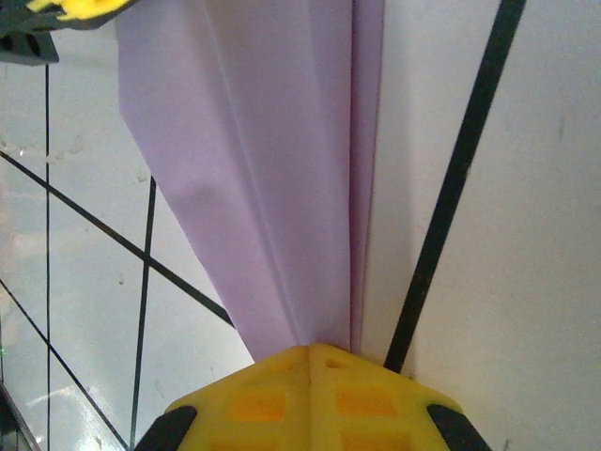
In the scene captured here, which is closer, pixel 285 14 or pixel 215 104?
pixel 285 14

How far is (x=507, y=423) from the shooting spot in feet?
0.23

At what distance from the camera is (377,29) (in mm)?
75

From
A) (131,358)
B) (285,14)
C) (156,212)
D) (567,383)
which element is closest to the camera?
(567,383)

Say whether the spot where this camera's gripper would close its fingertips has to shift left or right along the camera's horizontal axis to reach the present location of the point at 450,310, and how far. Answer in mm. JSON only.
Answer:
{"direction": "right", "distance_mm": 28}

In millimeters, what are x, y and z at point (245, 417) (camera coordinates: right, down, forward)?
(-10, 34, 66)

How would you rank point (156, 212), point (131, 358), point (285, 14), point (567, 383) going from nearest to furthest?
point (567, 383)
point (285, 14)
point (156, 212)
point (131, 358)

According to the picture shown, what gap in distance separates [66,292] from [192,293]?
0.377 feet

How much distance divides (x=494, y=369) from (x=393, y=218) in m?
0.03

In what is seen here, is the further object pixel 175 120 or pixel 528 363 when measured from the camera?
pixel 175 120

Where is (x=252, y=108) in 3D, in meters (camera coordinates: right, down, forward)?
(-0.012, -0.030, 0.093)

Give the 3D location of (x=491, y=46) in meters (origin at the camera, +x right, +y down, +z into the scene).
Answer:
(0.033, -0.031, 0.063)

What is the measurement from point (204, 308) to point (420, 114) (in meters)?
0.09

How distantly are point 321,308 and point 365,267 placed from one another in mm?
15

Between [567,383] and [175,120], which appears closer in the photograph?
[567,383]

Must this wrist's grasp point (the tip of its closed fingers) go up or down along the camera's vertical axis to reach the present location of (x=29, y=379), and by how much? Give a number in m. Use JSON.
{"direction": "down", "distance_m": 0.073}

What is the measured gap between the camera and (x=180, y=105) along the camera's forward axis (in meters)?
0.11

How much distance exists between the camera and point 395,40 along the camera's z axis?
2.89 inches

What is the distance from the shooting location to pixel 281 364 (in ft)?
0.26

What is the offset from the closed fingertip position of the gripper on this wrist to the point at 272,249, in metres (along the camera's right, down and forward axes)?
(-0.009, -0.029, 0.004)

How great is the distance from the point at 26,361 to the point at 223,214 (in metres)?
0.25

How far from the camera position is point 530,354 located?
0.214 ft

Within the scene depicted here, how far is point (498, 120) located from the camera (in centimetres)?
6.4

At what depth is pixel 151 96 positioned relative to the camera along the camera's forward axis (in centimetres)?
12.4

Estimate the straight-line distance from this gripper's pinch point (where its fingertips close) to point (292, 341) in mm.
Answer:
8

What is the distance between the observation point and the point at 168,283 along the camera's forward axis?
5.31 inches

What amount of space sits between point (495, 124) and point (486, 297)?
3.1cm
